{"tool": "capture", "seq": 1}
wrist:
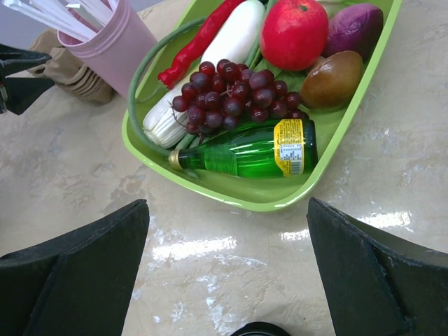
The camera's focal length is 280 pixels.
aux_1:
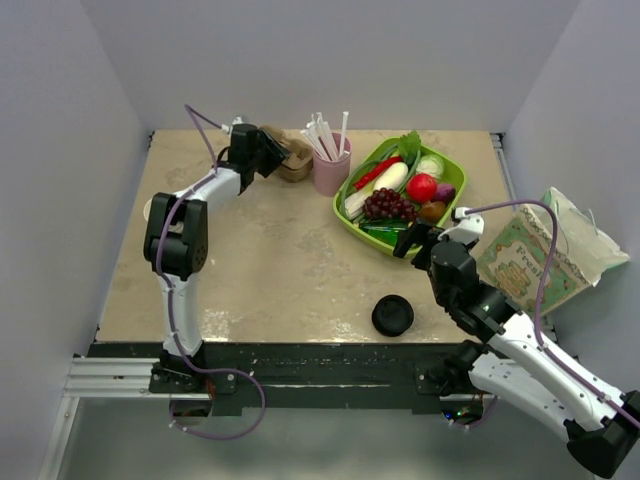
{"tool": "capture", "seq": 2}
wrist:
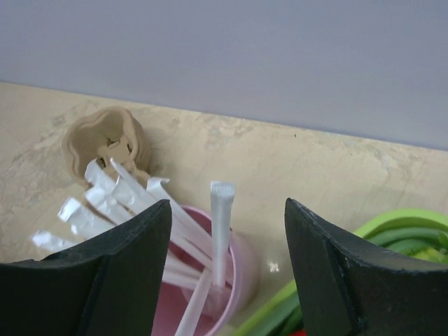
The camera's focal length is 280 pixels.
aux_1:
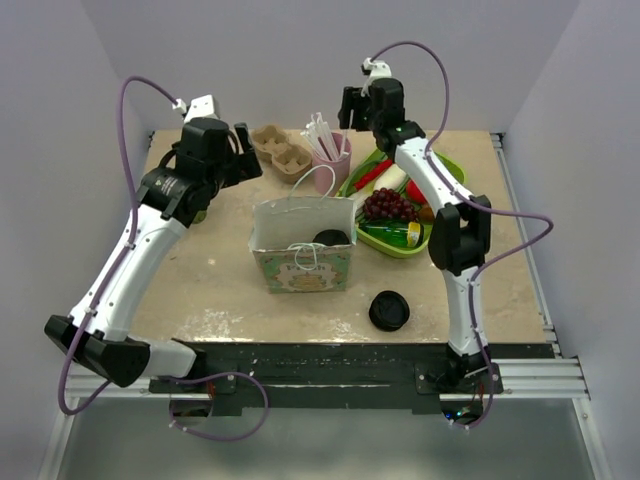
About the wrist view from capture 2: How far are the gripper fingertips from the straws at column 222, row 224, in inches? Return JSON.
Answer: {"estimate_in": 1.3}
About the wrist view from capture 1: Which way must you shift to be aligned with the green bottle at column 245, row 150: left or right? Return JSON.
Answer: {"estimate": "right"}
